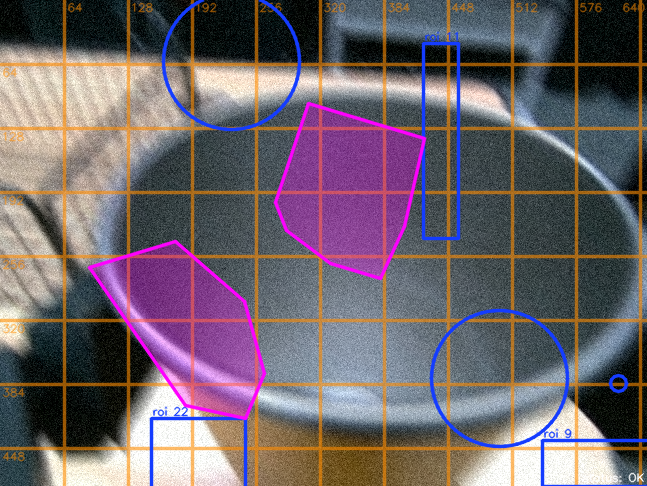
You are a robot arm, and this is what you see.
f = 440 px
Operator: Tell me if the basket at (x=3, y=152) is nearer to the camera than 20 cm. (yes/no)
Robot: No.
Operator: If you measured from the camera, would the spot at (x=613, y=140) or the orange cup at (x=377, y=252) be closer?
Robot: orange cup at (x=377, y=252)
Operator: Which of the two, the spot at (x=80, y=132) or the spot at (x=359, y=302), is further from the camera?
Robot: spot at (x=80, y=132)
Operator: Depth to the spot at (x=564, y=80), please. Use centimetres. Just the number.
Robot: 185.5
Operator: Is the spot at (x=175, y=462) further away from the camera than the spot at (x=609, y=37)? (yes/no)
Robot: No.
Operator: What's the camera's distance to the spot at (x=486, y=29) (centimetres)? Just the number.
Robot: 154.2
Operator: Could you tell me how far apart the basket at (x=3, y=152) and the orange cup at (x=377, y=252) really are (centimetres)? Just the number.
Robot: 31.8
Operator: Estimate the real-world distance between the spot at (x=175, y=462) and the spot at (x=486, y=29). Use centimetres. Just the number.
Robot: 172.4
